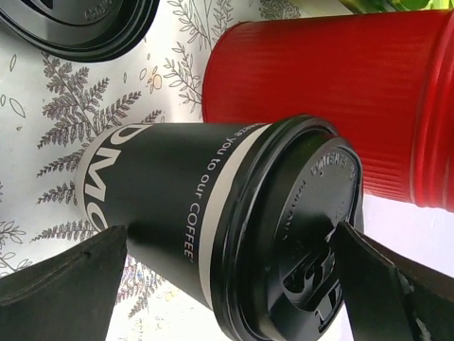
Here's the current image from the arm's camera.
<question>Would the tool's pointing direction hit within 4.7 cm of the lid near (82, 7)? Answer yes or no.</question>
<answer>No</answer>
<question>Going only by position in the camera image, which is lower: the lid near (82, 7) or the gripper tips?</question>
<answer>The gripper tips</answer>
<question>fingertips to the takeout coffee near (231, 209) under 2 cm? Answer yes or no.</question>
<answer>No</answer>
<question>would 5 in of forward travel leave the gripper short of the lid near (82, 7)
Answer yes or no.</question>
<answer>No</answer>
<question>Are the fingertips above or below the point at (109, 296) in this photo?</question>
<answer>Above</answer>
